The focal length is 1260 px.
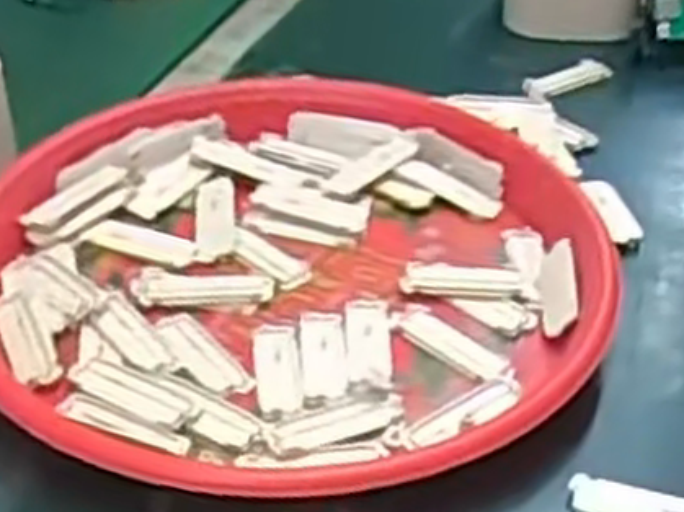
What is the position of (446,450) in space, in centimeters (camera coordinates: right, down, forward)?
(3.9, 7.3, 46.5)

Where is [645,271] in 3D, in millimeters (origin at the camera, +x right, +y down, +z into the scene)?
(146, 8, 603)

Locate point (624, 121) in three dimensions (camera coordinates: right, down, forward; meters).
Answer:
(0.159, -0.076, 0.715)

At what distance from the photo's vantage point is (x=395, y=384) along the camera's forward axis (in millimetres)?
526

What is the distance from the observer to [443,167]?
642 millimetres

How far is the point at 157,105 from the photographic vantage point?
0.656 m

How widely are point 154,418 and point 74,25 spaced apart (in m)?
0.444

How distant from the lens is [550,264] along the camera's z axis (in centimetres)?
58.1

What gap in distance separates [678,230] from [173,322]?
10.15 inches

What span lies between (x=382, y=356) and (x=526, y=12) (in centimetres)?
33.1

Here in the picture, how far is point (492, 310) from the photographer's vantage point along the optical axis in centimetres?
56.4

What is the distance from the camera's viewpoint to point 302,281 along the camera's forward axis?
0.580 metres

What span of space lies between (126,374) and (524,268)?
0.193 metres

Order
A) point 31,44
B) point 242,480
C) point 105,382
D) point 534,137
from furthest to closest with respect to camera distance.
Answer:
1. point 31,44
2. point 534,137
3. point 105,382
4. point 242,480

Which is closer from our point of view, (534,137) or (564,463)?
(564,463)

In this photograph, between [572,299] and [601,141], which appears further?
[601,141]

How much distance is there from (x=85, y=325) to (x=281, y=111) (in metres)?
0.181

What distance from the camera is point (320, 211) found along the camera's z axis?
0.617 meters

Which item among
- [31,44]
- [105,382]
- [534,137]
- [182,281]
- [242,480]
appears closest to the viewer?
[242,480]

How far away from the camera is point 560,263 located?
0.577 meters

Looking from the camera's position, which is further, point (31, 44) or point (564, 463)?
point (31, 44)

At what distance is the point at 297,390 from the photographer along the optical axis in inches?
20.55

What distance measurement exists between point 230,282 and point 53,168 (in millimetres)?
119
